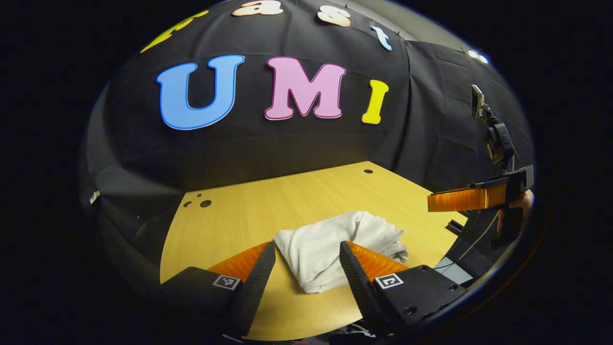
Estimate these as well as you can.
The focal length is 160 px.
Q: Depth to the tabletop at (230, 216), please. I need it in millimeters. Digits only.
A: 478
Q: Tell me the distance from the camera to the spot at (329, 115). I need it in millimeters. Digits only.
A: 607
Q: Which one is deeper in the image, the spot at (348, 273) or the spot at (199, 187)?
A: spot at (199, 187)
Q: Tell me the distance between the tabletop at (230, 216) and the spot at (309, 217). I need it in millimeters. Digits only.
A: 282
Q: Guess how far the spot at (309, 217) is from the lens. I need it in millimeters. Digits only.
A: 494
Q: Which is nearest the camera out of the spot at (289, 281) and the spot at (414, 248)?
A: spot at (289, 281)
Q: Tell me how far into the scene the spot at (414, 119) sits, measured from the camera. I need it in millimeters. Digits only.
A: 818
